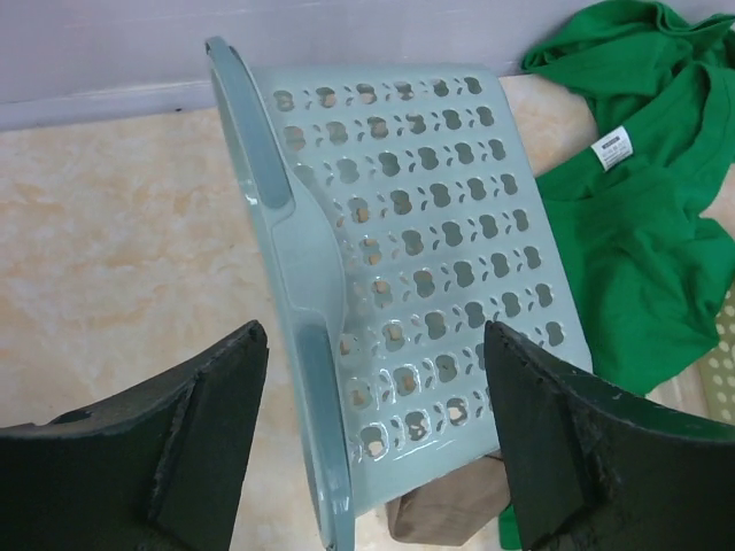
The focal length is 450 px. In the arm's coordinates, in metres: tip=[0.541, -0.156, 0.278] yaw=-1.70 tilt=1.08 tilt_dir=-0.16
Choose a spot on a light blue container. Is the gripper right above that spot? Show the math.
Light blue container: pixel (386, 178)
Going straight down, the gripper lands at: (370, 346)
Error right in the picture ≈ 0.008 m
Error up in the picture ≈ 0.088 m
Picture right, in the arm's axes = (cos(yaw), sin(yaw)) = (cos(-1.70), sin(-1.70)) = (-0.129, -0.992)
Picture up, in the arm's axes = (-sin(yaw), cos(yaw)) = (0.992, -0.129)
Move = error right × picture right + error up × picture up = 0.008 × (-0.129, -0.992) + 0.088 × (0.992, -0.129) = (0.086, -0.019) m
New position = tip + move = (0.541, -0.156) + (0.086, -0.019) = (0.627, -0.175) m
Distance to move = √(0.086² + (-0.019)²) = 0.088 m
Lined up (within 0.02 m)? 0.088 ≥ 0.02, so no
